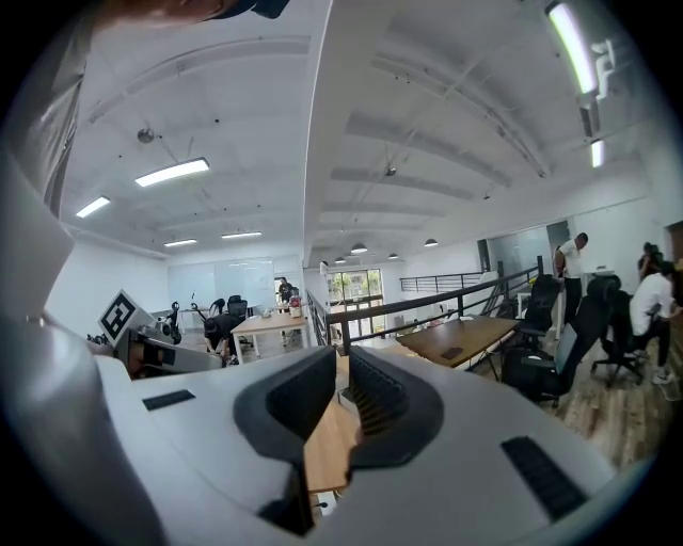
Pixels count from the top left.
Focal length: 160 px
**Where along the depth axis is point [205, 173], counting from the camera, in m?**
2.38 m

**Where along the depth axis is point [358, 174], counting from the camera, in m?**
3.44 m

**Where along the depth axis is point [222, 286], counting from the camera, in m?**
4.66 m

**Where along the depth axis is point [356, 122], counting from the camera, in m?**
1.95 m

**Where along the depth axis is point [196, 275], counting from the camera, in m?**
4.39 m

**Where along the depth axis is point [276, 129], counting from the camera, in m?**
1.98 m

